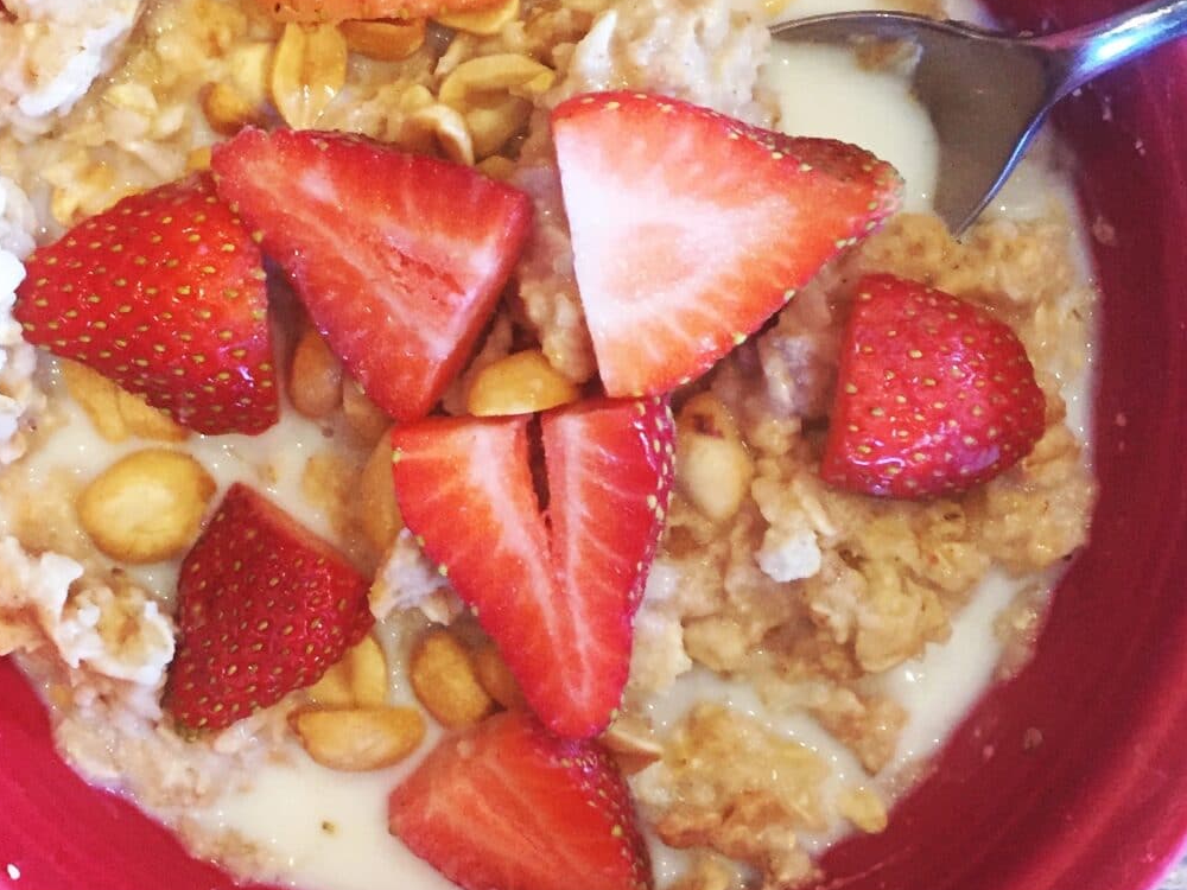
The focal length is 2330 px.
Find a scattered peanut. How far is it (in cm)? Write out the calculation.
Position in the image: (146, 504)
Edges: (88, 532), (211, 477)
Size in pixels = √((211 − 88)² + (532 − 477)²) = 135 px
True size ≈ 1.5 cm
Depth = focal length × true size ÷ size in pixels = 2330 × 1.5 ÷ 135 = 25.9 cm
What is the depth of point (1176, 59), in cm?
24.0
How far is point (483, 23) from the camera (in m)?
0.251
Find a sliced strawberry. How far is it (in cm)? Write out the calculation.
Position in the image: (691, 230)
Edges: (575, 262), (877, 183)
Size in pixels = √((877 − 575)² + (262 − 183)²) = 312 px
True size ≈ 3.2 cm
Depth = focal length × true size ÷ size in pixels = 2330 × 3.2 ÷ 312 = 23.9 cm
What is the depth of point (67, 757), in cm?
25.8
